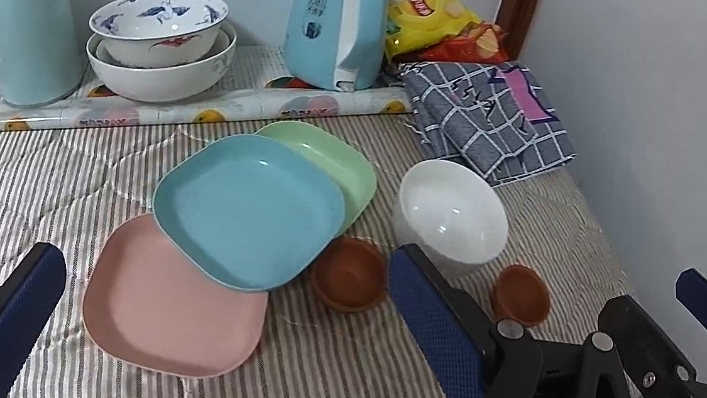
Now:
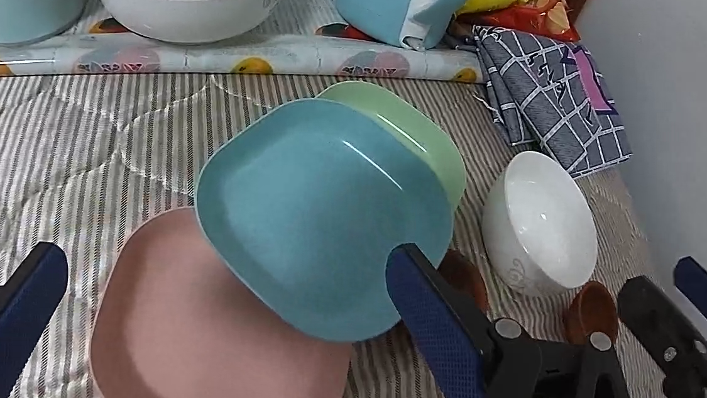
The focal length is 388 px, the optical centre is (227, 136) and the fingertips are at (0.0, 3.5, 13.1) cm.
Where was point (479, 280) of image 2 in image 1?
[385, 264]
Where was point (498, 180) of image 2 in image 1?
[401, 186]
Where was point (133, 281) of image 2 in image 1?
[115, 267]
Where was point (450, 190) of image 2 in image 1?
[357, 195]
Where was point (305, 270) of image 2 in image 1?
[237, 253]
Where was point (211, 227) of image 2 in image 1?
[167, 226]
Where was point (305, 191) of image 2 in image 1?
[237, 199]
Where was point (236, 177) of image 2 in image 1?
[184, 192]
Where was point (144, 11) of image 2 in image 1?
[126, 80]
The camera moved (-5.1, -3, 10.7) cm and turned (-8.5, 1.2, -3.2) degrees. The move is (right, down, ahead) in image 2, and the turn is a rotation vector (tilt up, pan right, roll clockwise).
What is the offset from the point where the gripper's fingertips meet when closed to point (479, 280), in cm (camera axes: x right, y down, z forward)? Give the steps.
In image 1: (385, 264)
Lens distortion: too large to triangulate
Depth ≈ 21.4 cm
Right of the camera ≈ 17.6 cm
Down from the camera ≈ 10.0 cm
From the fingertips = (right, down, depth) - fingertips = (17.6, 10.0, 21.4) - (0.0, 3.5, 13.1) = (17.6, 6.5, 8.3) cm
Between the fingers? no
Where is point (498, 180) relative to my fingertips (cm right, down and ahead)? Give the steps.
In image 1: (401, 186)
Lens distortion: too large to triangulate
Depth ≈ 24.3 cm
Right of the camera ≈ 20.9 cm
Down from the camera ≈ 3.3 cm
From the fingertips = (right, down, depth) - fingertips = (20.9, 3.3, 24.3) - (0.0, 3.5, 13.1) = (20.9, -0.2, 11.2) cm
Between the fingers? no
